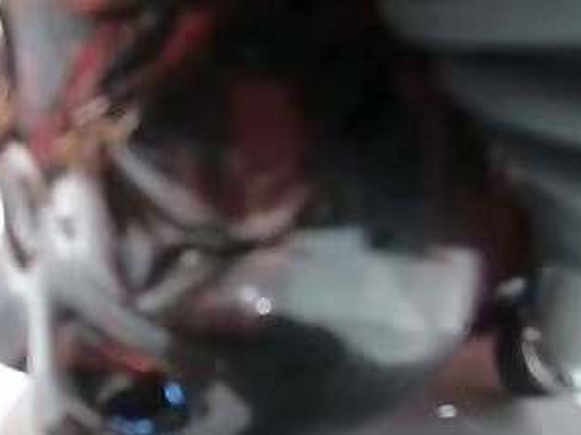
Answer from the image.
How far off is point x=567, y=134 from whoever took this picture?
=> 70 mm.
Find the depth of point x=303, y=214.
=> 70 mm.
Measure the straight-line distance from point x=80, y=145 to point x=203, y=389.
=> 34 mm.
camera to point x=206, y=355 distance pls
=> 74 mm.
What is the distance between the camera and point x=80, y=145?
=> 67 mm.
